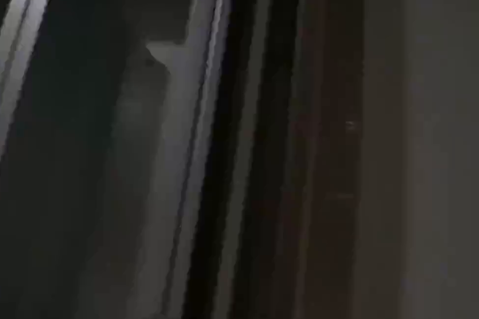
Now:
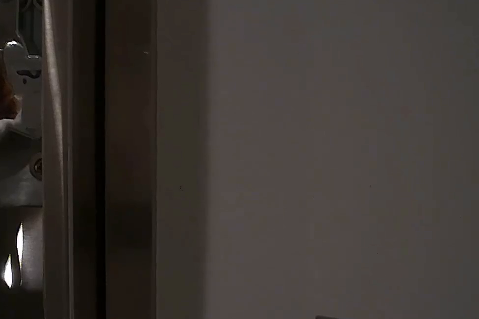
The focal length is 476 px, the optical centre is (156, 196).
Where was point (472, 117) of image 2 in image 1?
out of view
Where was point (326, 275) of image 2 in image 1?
out of view
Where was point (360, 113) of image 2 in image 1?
out of view
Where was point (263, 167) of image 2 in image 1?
out of view
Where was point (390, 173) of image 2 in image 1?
out of view
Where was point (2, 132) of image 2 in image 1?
out of view
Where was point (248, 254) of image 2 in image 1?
out of view
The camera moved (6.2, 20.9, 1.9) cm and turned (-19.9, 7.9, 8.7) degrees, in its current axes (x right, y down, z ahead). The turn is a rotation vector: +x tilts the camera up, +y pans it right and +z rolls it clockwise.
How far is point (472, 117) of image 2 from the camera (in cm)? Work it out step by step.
In image 1: out of view, so can't triangulate
Depth ≈ 21.8 cm
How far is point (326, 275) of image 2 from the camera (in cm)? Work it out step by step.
In image 1: out of view, so can't triangulate
Depth ≈ 22.7 cm
